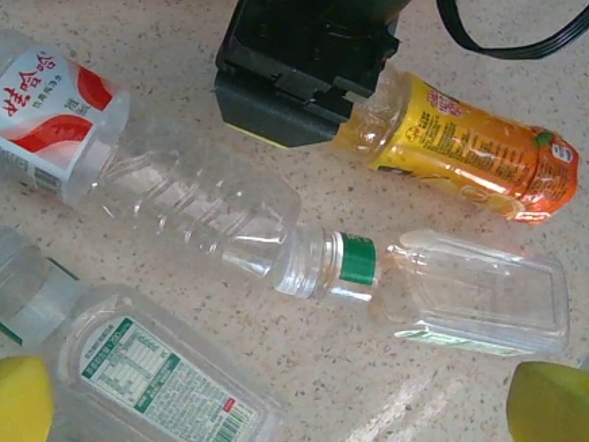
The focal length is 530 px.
If the photo were rotated 360 degrees, which side would the orange bottle at pixel 466,150 end up on, right or left?

Right

Suppose the orange bottle at pixel 466,150 is pushed on its right side, camera view. Does it slide toward the red-and-white-label bottle at pixel 54,123?

Yes

Poking the red-and-white-label bottle at pixel 54,123 so it moves toward the image's vertical centre line: right or left side?

Left

